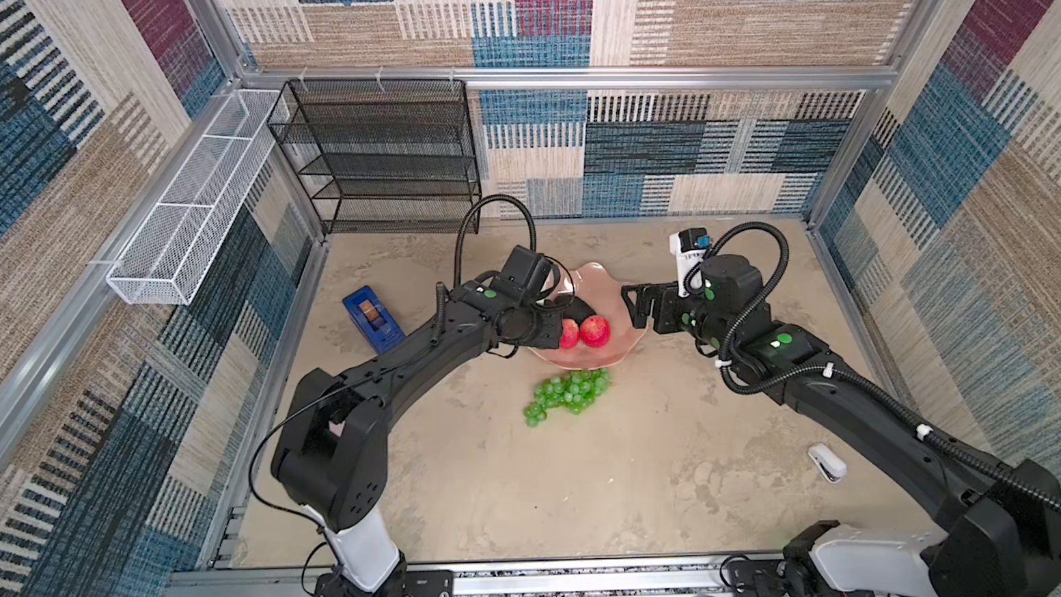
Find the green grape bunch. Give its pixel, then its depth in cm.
(573, 391), 90.0 cm
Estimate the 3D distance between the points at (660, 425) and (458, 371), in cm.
38.8
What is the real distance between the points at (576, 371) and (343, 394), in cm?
50.0
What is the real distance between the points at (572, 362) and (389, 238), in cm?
54.3
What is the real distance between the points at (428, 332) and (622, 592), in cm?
51.2
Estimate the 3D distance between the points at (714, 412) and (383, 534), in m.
0.595
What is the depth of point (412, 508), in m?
0.833
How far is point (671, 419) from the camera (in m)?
0.928
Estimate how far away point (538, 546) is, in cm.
79.8
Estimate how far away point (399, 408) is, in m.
0.512
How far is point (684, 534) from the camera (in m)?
0.806
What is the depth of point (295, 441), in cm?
47.9
